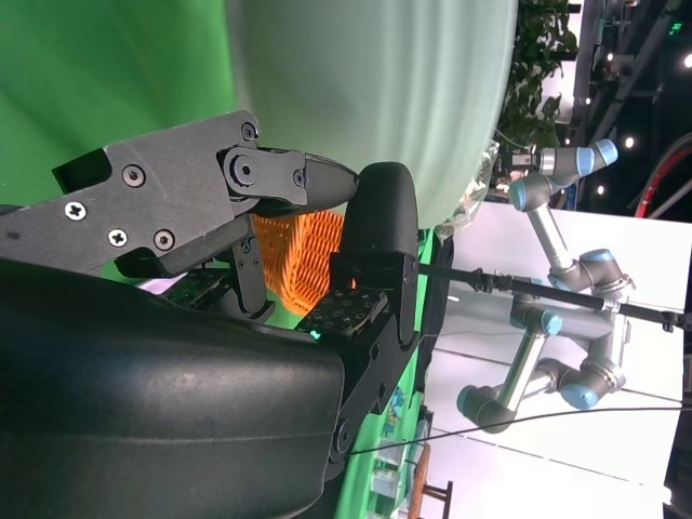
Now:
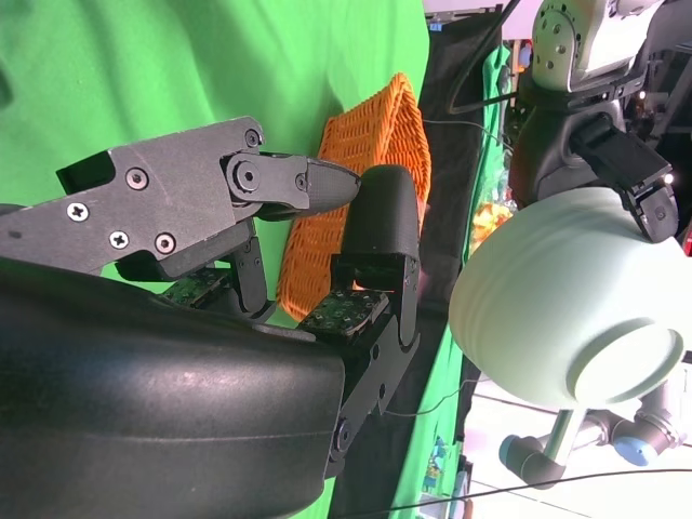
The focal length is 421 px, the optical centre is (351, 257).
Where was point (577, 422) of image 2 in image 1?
[529, 371]
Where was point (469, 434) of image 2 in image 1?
[429, 384]
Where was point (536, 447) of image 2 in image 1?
[491, 395]
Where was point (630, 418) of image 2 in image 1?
[577, 367]
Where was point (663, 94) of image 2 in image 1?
[629, 57]
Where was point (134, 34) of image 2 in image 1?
out of view
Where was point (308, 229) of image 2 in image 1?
hidden
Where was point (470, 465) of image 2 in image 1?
[431, 414]
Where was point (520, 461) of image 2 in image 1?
[476, 408]
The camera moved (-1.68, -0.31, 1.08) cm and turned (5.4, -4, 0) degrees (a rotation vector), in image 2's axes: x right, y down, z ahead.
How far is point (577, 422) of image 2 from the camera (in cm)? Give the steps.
Match in image 1: (529, 371)
Lens distortion: small
With the camera's turn undone = (529, 371) rotated by (-5.4, 4, 0) degrees = (571, 420)
Shift in x = 571 - 577 = -6 px, too small to triangulate
Estimated depth ≈ 123.2 cm
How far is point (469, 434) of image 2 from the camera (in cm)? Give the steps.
Match in image 1: (429, 384)
Lens distortion: small
With the camera's turn undone = (429, 384) rotated by (-5.4, 4, 0) degrees = (463, 431)
Shift in x = 463 - 469 = -6 px, too small to triangulate
Estimated depth ≈ 169.3 cm
